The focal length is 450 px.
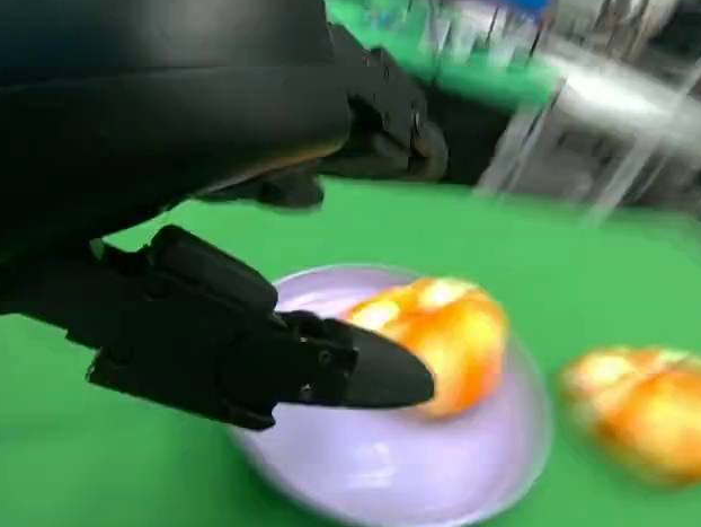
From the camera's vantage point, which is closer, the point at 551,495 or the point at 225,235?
the point at 551,495

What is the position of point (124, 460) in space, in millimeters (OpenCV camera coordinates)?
(-113, 99, 221)

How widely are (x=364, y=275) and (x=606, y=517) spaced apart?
22.8 centimetres

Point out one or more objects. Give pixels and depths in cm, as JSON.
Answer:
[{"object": "plate", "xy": [466, 491], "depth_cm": 23.6}, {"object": "bread", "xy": [447, 332], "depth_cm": 28.6}]

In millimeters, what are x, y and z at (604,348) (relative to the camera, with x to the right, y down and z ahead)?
(218, 73, 374)

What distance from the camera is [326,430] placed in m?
0.25

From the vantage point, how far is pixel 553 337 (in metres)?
0.37

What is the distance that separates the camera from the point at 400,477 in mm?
237

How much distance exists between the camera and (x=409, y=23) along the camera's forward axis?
1026 millimetres

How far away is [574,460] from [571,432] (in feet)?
0.07

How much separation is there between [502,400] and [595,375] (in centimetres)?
7.8

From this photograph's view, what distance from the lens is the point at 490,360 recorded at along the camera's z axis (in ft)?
0.95

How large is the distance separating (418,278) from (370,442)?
0.16 meters

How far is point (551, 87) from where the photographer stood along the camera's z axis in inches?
37.91

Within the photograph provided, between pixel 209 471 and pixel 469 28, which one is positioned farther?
pixel 469 28

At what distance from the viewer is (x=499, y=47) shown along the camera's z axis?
963mm

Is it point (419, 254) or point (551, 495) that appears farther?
point (419, 254)

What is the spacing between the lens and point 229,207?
17.12 inches
